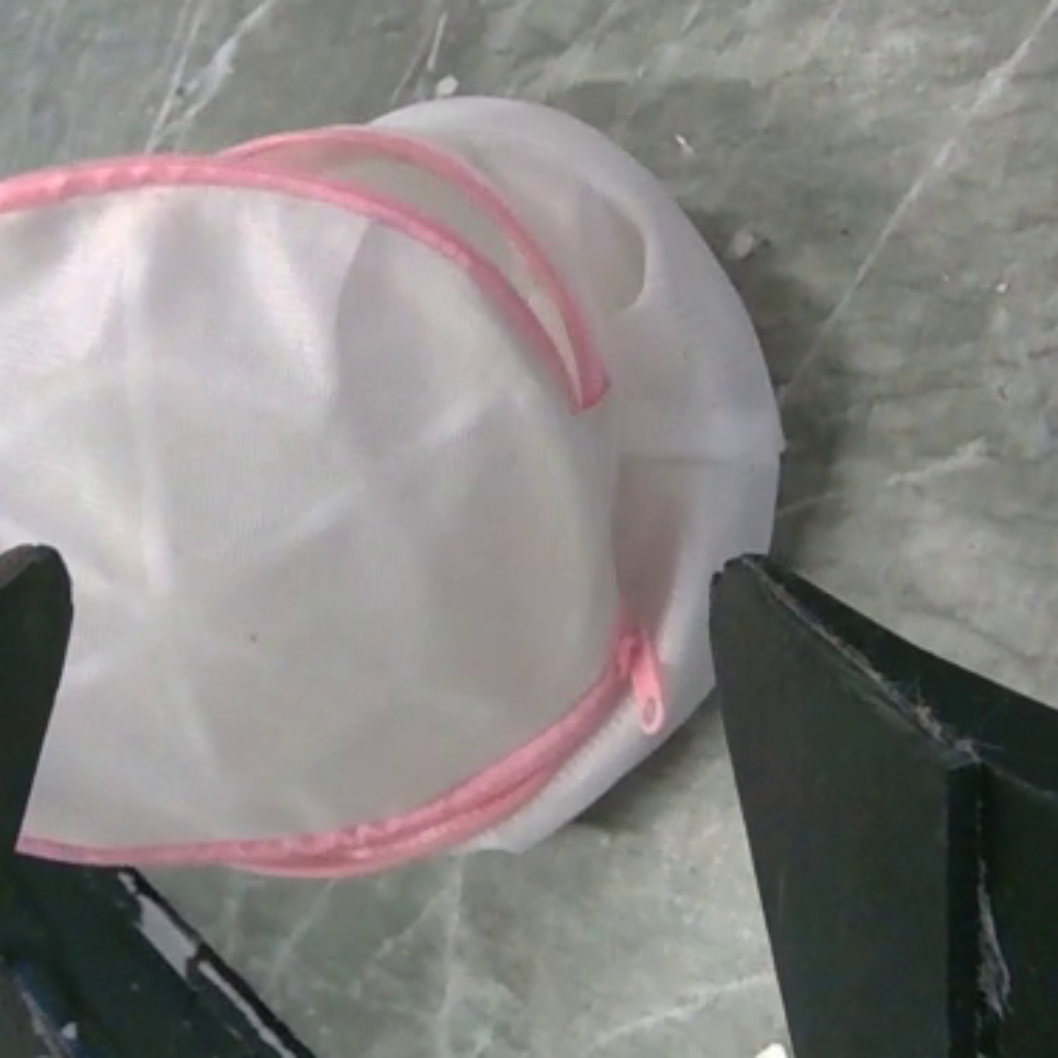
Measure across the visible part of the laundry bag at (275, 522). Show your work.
Actual span ≈ 13.4 cm
Edge pixels: (214, 155), (334, 874)
Span in the image = √((334 − 214)² + (874 − 155)²) = 729 px
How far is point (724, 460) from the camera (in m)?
0.223
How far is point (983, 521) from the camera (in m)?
0.211
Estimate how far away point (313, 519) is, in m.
0.198
